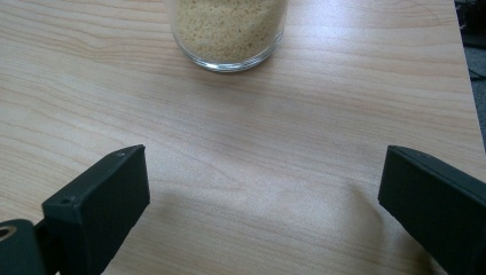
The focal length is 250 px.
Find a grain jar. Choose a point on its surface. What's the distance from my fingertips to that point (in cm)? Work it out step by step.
Where the fingertips would meet: at (262, 151), depth ≈ 11.2 cm
Grain jar: at (227, 31), depth ≈ 11.0 cm
Forward = object depth − fingertip depth = 11.0 − 11.2 = -0.2 cm
Right of the fingertips ≈ -1.5 cm
Down from the fingertips ≈ -5.3 cm
Straight-line distance = √(forward² + right² + down²) = √((-0.2)² + (-1.5)² + (-5.3)²) = 5.5 cm
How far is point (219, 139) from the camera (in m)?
0.12
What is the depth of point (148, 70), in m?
0.14
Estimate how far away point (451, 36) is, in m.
0.15
